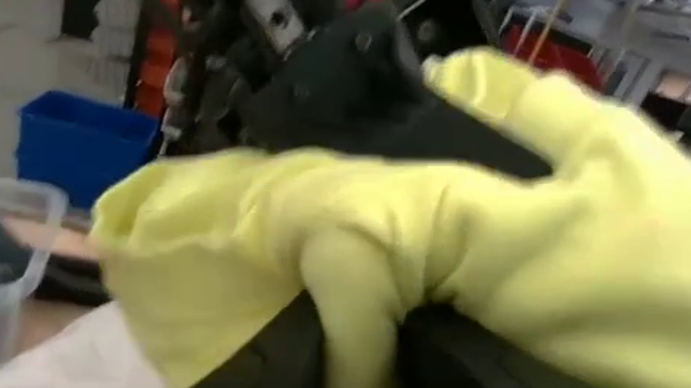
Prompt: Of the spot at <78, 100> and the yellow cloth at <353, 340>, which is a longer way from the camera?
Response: The spot at <78, 100> is the more distant one.

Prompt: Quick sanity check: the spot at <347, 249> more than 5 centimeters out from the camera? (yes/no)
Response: yes

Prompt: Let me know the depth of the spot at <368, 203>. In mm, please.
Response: Its depth is about 87 millimeters.

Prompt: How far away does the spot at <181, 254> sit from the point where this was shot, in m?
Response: Approximately 0.109 meters.

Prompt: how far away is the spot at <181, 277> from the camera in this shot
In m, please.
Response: Approximately 0.109 meters.

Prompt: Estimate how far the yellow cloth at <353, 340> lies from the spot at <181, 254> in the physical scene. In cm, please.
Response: 4.9 centimeters or so.

